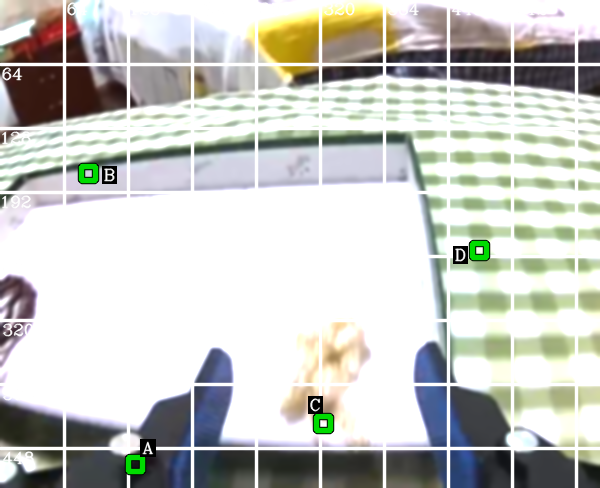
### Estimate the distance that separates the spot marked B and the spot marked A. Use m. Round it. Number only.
0.32

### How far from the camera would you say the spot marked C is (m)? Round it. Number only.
0.17

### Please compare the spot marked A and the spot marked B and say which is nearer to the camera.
spot marked A

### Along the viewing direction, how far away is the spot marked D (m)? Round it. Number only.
0.24

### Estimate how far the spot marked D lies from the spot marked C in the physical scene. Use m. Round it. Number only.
0.14

